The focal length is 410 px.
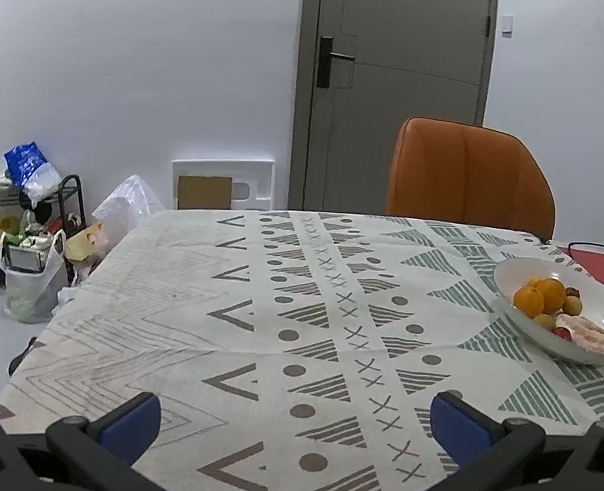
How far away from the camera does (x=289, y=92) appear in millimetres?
1712

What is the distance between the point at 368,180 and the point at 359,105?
355 millimetres

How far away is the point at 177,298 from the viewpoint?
0.40 meters

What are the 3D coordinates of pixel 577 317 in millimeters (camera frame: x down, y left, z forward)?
(73, -318, 392)

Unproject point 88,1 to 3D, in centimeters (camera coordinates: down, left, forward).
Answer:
(-113.7, 94.0, 143.4)

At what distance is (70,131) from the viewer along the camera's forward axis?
5.480 feet

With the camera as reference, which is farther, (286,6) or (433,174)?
(286,6)

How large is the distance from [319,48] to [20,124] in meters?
1.46

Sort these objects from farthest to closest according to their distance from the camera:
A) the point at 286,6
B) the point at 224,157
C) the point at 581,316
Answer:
the point at 224,157, the point at 286,6, the point at 581,316

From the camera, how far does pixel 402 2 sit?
156.9cm

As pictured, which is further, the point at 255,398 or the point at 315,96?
the point at 315,96

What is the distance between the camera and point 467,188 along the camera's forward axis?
954mm

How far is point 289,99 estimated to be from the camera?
172.3 cm

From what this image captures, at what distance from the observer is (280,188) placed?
1.87m

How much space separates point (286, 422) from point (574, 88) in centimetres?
146.7

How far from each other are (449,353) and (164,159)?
1.69 meters

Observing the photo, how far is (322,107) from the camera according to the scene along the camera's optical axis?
1.75 m

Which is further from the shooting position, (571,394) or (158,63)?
(158,63)

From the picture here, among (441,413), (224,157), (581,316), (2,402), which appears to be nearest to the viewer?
(441,413)

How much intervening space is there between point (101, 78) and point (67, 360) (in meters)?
1.71

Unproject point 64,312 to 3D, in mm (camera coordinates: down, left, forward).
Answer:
(62, 241, 365)

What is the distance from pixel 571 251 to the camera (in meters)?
0.67

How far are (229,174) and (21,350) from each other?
117.3cm
